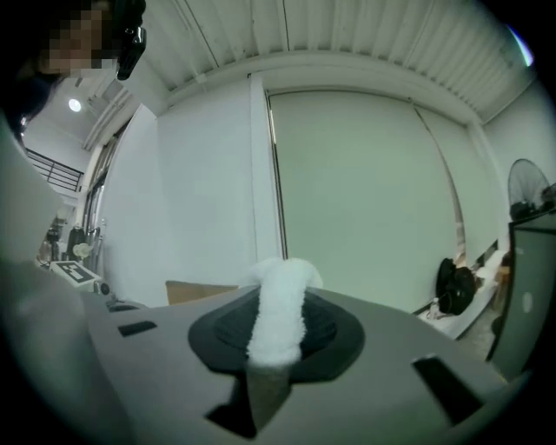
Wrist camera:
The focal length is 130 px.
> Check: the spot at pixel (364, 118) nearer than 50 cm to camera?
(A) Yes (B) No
B
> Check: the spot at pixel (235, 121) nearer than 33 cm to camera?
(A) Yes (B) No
B
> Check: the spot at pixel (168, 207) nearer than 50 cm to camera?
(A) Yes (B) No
B
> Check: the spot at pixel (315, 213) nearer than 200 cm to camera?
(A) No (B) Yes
B
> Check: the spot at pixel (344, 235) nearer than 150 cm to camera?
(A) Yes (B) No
A
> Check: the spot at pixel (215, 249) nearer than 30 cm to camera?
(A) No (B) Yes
A
